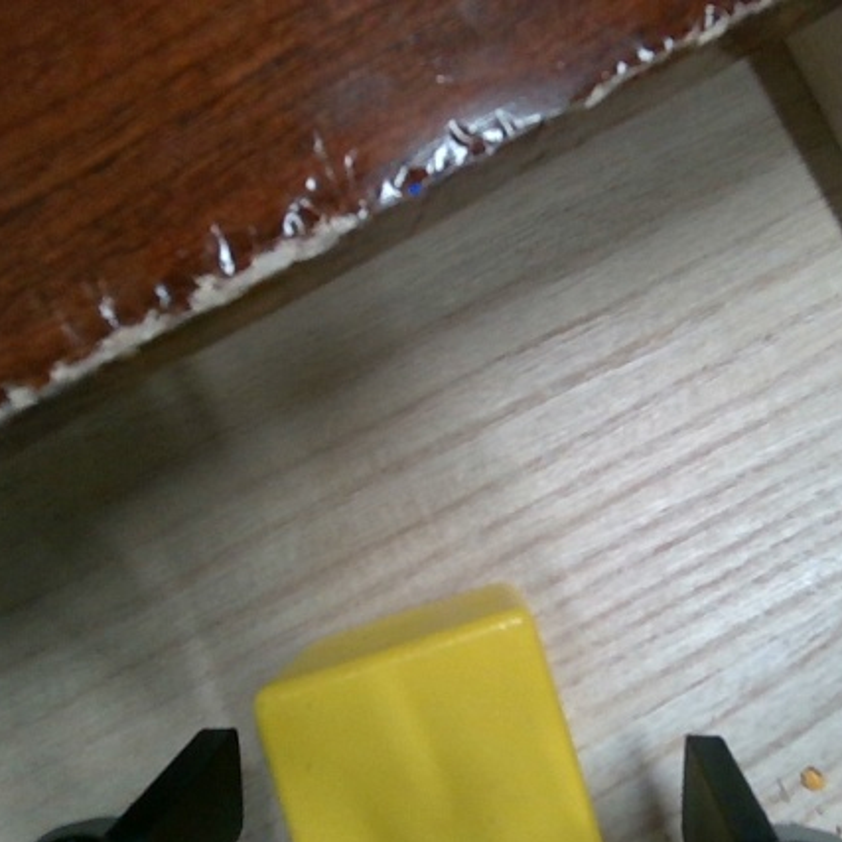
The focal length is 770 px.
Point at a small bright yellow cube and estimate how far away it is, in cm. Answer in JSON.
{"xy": [417, 738], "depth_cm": 12.6}
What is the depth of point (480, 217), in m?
0.18
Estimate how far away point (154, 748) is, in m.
0.17
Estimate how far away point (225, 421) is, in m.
0.17
